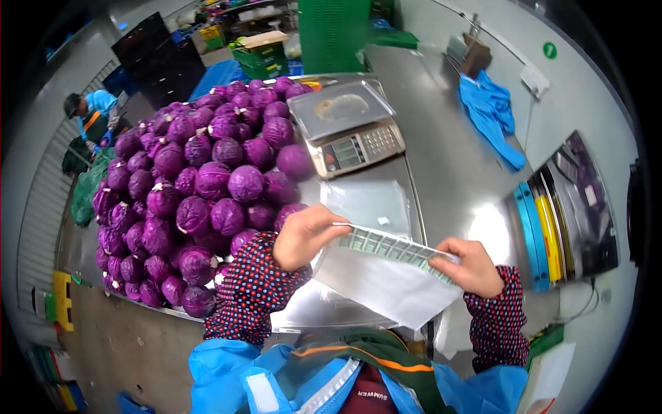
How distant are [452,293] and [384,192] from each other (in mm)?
431

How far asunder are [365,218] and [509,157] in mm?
879

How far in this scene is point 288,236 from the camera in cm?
27.9

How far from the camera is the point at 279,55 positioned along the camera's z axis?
197.9cm

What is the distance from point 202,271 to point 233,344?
326mm

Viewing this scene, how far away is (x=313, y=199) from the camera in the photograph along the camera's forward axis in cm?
68.9

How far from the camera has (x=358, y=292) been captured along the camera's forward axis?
0.427m

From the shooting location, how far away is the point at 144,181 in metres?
0.565

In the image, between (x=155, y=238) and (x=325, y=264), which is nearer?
(x=325, y=264)

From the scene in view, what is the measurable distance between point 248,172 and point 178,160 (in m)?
0.277

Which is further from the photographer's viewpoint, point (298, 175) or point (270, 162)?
point (270, 162)

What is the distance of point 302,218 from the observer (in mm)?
280

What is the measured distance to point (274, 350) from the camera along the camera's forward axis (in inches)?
10.36

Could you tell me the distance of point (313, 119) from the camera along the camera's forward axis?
2.279 ft

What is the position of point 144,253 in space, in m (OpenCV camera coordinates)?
(-0.631, 0.147, 0.565)

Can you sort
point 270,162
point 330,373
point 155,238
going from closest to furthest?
point 330,373 → point 155,238 → point 270,162

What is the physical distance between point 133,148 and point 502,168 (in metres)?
1.618

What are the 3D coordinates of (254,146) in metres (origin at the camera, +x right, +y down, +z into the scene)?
(-0.222, -0.230, 0.685)

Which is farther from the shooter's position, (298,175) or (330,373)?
(298,175)

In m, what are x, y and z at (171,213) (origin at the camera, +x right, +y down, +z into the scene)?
(-0.469, 0.000, 0.560)

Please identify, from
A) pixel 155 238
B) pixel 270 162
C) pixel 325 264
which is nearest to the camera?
pixel 325 264

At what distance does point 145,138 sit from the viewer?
62.5 cm

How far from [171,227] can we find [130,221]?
9.59 inches
